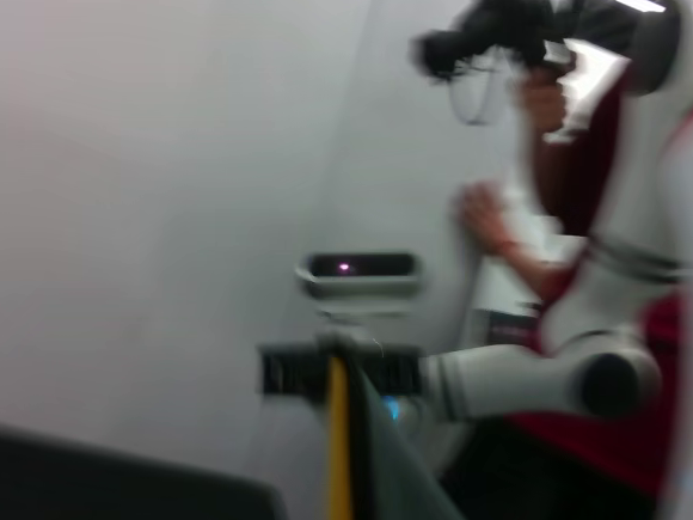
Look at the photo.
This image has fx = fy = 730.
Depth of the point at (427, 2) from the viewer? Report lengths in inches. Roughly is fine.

Its depth is about 36 inches.

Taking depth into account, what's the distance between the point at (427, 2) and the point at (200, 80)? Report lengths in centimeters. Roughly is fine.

The distance is about 30 centimeters.

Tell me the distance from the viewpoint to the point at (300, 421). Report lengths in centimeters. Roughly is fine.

It's about 94 centimeters away.

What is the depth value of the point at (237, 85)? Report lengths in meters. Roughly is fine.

Roughly 0.84 meters.

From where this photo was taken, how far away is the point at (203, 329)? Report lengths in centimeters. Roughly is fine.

88 centimeters or so.

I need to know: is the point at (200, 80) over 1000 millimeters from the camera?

No.

